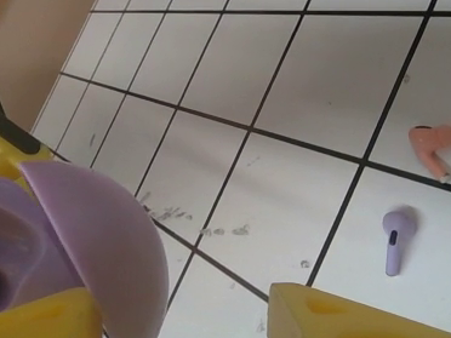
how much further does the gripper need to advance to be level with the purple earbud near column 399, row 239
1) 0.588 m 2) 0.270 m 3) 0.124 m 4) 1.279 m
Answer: 3
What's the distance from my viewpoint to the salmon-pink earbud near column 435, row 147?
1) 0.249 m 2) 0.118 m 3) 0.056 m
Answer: 1
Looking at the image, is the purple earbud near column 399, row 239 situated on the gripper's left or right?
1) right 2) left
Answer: 1
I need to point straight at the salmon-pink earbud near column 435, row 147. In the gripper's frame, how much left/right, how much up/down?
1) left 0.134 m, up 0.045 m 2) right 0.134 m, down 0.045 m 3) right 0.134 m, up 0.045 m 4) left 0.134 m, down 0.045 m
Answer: 2
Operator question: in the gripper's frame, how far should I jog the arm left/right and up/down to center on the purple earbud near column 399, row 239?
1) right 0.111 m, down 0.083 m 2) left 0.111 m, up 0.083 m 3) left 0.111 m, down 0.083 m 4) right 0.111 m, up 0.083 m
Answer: 1
